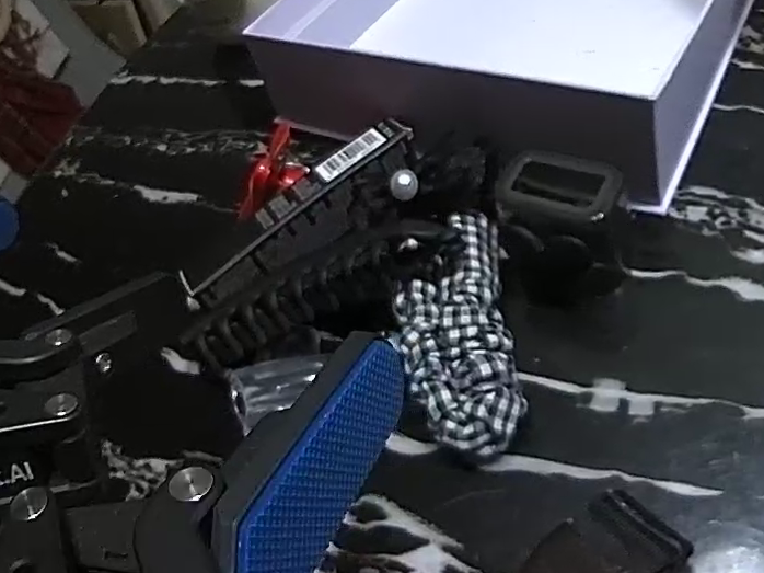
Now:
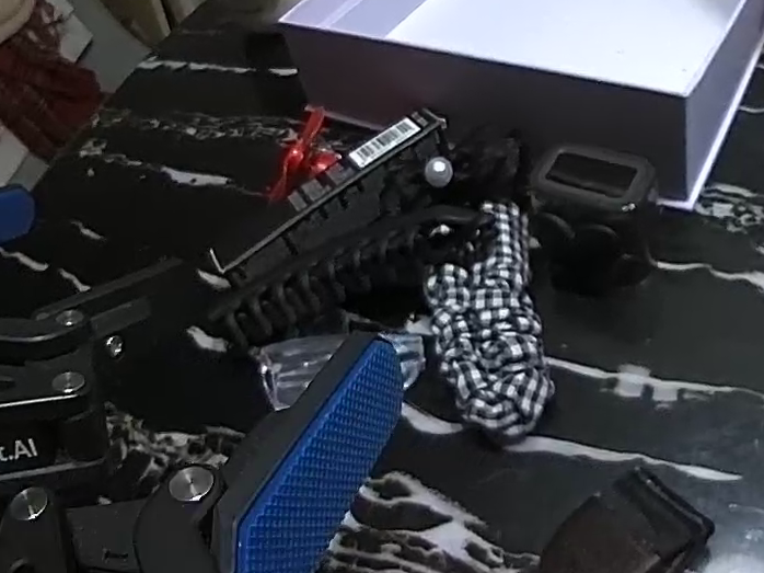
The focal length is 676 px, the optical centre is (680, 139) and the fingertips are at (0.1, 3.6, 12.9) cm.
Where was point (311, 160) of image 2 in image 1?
[279, 175]
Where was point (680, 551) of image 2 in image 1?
out of view
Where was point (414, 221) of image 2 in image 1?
[380, 237]
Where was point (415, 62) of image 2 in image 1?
[379, 72]
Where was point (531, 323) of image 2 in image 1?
[501, 340]
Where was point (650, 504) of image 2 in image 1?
[624, 529]
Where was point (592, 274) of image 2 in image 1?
[564, 285]
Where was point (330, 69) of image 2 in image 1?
[294, 81]
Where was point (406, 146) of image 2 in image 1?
[372, 158]
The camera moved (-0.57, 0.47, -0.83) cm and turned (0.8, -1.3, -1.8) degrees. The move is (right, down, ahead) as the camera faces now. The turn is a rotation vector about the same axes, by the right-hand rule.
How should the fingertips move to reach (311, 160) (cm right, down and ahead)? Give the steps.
Match in image 1: (279, 175)
Lens distortion: too large to triangulate
Depth by eye ≈ 27.3 cm
Right of the camera ≈ -16.7 cm
Down from the camera ≈ 0.9 cm
From the fingertips = (right, down, depth) - fingertips = (-16.7, 0.9, 27.3) - (0.1, 3.6, 12.9) = (-16.8, -2.7, 14.4) cm
Would the fingertips close on that exact spot? no
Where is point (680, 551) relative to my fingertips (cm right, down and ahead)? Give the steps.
Match in image 1: out of view, so can't triangulate
Depth by eye ≈ 14.6 cm
Right of the camera ≈ 0.0 cm
Down from the camera ≈ 10.3 cm
From the fingertips = (right, down, depth) - fingertips = (0.0, 10.3, 14.6) - (0.1, 3.6, 12.9) = (-0.1, 6.7, 1.7) cm
Would the fingertips close on that exact spot? no
